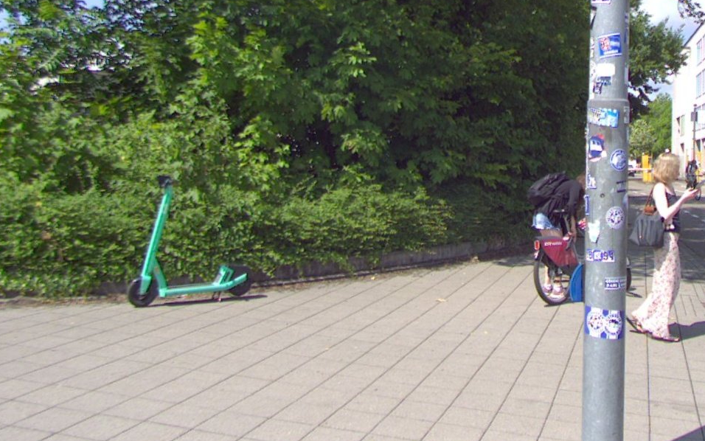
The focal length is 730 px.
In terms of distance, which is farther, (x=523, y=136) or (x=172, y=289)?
(x=523, y=136)

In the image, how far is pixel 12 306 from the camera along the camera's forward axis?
22.9ft

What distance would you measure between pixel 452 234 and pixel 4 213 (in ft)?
17.9

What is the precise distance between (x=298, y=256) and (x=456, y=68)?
3.80m

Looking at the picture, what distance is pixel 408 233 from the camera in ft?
31.8

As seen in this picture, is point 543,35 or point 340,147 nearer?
point 340,147

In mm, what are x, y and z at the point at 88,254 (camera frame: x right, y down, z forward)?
(-2494, 296, 7526)

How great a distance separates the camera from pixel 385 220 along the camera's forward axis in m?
9.28

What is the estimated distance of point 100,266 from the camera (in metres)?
7.52

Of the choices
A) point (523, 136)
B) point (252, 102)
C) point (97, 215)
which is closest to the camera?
point (97, 215)

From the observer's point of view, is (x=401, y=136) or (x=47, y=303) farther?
(x=401, y=136)

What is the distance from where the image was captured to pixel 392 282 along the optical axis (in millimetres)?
8431

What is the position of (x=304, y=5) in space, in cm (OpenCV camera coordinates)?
(-60, -264, 938)

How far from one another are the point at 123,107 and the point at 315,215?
13.9 feet

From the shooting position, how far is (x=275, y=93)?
8.91m

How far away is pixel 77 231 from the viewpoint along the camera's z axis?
745cm

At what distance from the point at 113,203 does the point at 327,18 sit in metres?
3.80

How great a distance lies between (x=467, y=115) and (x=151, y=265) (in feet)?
17.1

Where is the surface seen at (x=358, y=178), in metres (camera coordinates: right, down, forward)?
(0.09, -0.52, 9.46)

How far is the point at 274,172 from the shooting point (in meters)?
9.61

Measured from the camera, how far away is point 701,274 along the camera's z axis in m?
9.70

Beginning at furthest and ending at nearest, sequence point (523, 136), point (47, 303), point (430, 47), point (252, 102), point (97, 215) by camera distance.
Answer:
point (523, 136), point (430, 47), point (252, 102), point (97, 215), point (47, 303)

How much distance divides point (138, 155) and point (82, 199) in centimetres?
79
